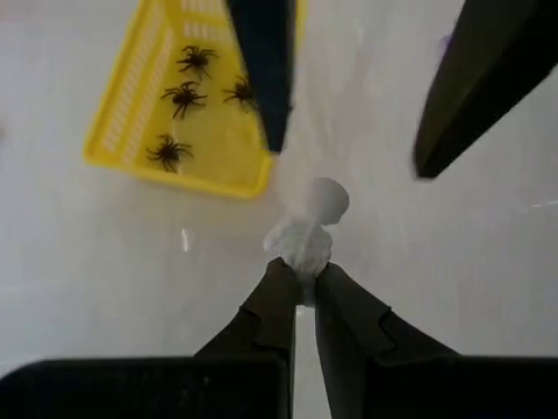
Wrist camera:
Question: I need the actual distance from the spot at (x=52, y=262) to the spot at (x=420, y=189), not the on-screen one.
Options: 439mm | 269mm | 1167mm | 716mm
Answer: 269mm

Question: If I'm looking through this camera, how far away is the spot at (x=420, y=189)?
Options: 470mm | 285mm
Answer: 285mm

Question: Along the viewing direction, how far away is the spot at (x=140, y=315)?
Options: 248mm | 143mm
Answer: 248mm

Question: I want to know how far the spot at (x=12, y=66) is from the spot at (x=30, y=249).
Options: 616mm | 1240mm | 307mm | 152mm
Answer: 152mm

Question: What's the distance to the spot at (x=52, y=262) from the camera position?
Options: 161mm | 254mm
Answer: 254mm

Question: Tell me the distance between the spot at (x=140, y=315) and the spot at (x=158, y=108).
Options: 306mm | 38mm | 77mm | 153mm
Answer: 153mm

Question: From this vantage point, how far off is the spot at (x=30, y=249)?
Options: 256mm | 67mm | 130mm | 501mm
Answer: 256mm

